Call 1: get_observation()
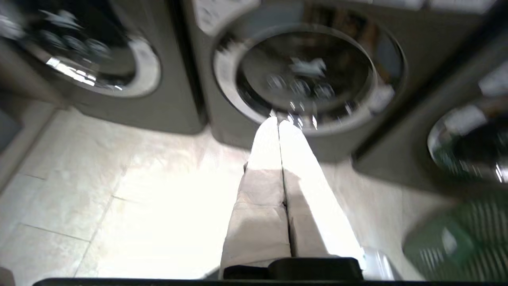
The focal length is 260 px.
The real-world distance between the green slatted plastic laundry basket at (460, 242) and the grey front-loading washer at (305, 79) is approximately 82.7 cm.
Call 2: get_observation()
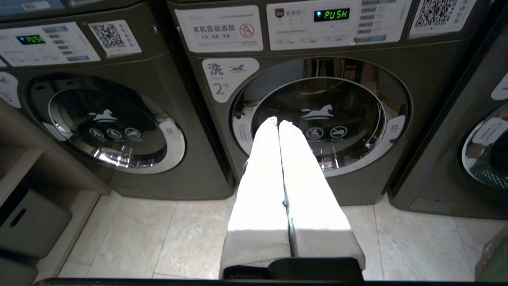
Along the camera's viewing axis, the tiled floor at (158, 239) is 127.4 cm out.
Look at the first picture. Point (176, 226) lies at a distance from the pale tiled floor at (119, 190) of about 31.9 cm.
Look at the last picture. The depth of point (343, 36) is 55.3 cm.
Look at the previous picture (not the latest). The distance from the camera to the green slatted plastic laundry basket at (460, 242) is 93.5 cm.
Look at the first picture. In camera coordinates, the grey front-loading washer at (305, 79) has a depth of 75.8 cm.
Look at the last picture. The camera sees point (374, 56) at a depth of 59.1 cm.
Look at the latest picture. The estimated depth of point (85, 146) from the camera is 105.6 cm.
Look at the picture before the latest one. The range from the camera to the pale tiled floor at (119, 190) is 118.9 cm.
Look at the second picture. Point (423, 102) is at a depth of 70.1 cm.
